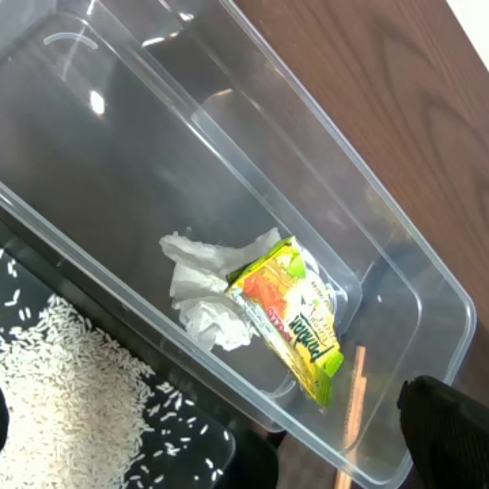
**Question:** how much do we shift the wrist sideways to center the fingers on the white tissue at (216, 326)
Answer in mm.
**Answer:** Should be 10 mm to the right.

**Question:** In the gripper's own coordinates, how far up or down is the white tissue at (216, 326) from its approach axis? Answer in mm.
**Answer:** It's 88 mm down in the gripper's frame.

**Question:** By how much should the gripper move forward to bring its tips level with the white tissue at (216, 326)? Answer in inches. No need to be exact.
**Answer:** The white tissue at (216, 326): 6 in.

